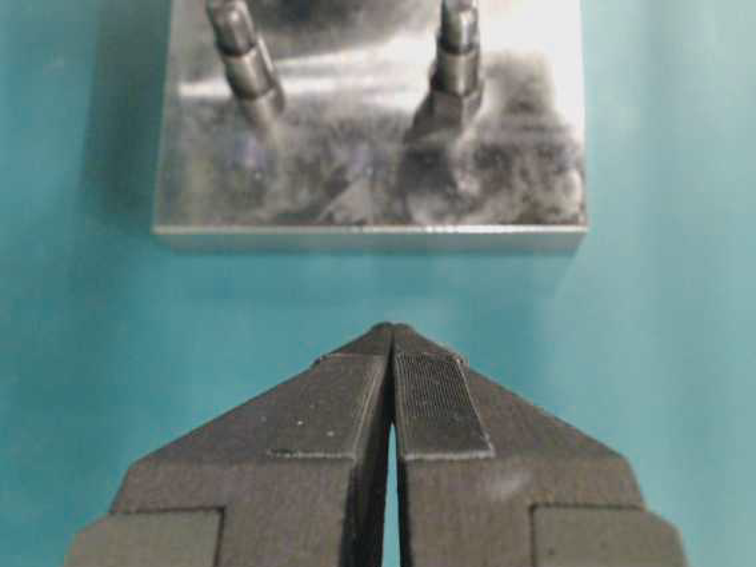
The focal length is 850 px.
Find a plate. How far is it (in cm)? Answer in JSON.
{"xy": [375, 200], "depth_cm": 29.6}
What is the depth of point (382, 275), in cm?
31.3
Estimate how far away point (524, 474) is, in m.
0.082
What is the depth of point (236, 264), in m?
0.316
